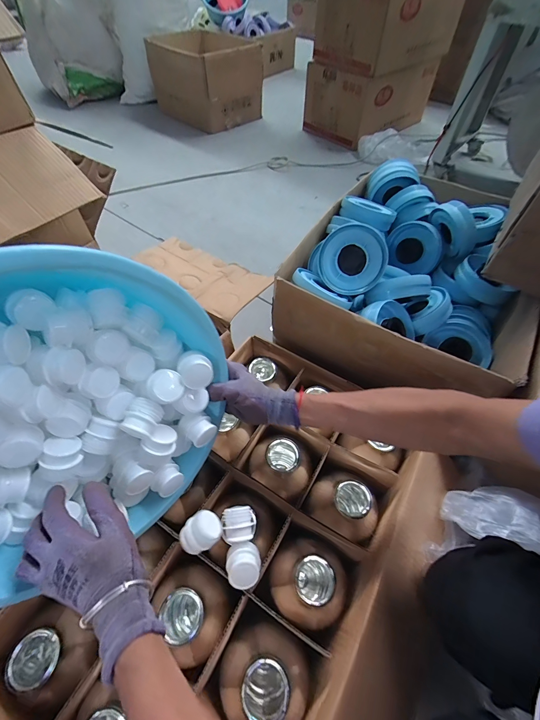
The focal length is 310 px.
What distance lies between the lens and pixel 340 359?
2.021 ft

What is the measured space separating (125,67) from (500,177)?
7.550 ft

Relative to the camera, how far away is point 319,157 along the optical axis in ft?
5.516

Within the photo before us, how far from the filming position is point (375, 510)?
1.646 feet

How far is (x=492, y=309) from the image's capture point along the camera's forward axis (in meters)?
0.720

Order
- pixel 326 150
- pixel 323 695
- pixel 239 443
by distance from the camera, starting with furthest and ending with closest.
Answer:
pixel 326 150
pixel 239 443
pixel 323 695

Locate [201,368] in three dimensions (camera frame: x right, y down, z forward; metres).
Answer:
(-0.085, 0.011, 0.383)

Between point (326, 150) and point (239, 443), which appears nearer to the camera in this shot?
point (239, 443)

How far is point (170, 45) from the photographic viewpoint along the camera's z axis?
159.9 centimetres

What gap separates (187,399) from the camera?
40.5 cm

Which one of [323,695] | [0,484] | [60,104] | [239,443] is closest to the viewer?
[0,484]

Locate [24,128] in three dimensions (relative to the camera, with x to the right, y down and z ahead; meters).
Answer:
(-0.458, -0.432, 0.576)

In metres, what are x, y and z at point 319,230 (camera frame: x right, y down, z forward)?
(0.114, -0.298, 0.708)

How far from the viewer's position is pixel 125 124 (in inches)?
74.12

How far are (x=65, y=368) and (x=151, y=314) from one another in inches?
4.40

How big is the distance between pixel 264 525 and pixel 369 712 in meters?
0.227

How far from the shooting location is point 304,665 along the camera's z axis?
1.301ft

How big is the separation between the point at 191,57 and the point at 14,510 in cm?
197.6

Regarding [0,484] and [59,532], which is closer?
[59,532]

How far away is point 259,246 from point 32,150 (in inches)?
26.97

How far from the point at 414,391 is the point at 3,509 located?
481mm

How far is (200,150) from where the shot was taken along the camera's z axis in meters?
1.697
